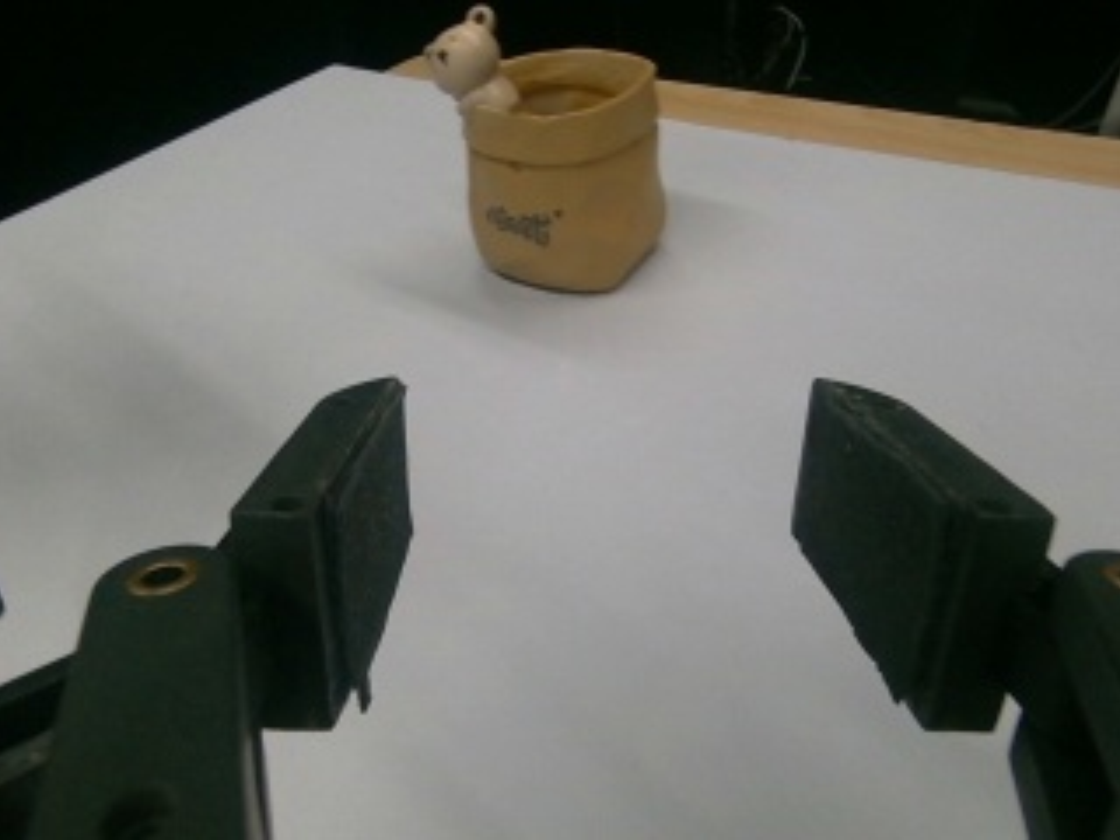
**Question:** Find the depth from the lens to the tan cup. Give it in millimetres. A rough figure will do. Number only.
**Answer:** 276

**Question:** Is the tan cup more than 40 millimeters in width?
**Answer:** yes

